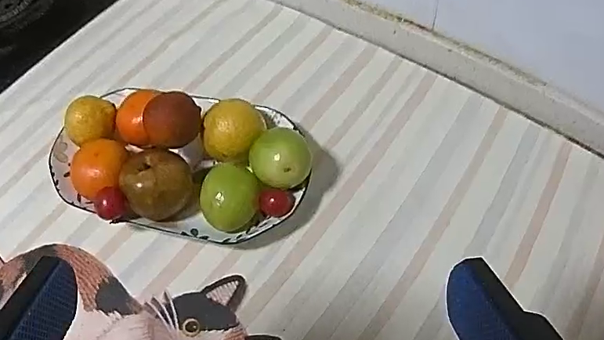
Q1. will need to grip the brown fruit near (174,116), how wide is it
1. 5.4 centimeters
2. 10.8 centimeters
A1. 1. 5.4 centimeters

Q2. Estimate, in the real 3D scene, the distance from the oval patterned plate near (191,222) to the brown fruit near (174,116).
1. 16.7 centimeters
2. 10.1 centimeters
A2. 2. 10.1 centimeters

